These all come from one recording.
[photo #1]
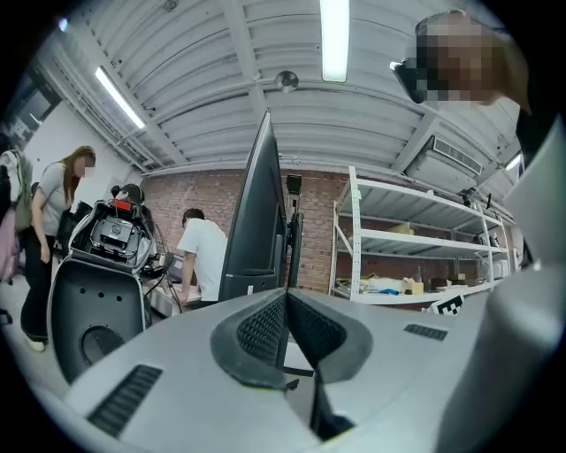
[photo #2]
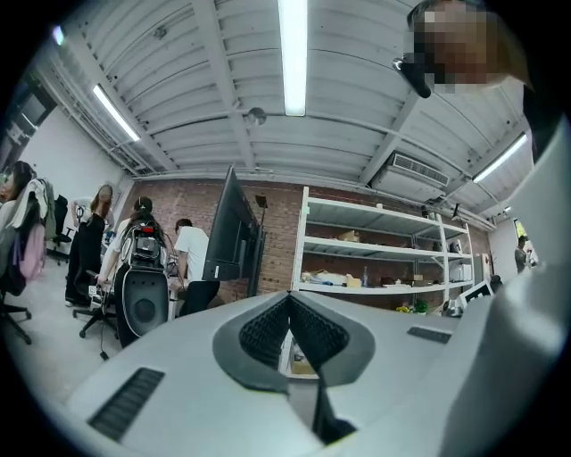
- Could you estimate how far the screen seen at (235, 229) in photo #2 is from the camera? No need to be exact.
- 906 mm
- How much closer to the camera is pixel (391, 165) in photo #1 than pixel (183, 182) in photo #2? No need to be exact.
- 555 mm
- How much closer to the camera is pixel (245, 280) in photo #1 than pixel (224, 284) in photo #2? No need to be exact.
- 1406 mm
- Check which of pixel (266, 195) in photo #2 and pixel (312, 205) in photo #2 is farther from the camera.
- pixel (266, 195) in photo #2
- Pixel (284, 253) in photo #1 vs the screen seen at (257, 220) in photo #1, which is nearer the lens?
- the screen seen at (257, 220) in photo #1
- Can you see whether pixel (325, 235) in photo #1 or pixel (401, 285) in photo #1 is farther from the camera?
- pixel (325, 235) in photo #1
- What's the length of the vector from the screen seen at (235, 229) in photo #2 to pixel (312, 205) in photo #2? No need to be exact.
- 889 mm
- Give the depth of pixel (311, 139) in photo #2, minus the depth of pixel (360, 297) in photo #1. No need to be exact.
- 1023 mm
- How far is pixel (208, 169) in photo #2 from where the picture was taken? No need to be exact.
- 2267 mm
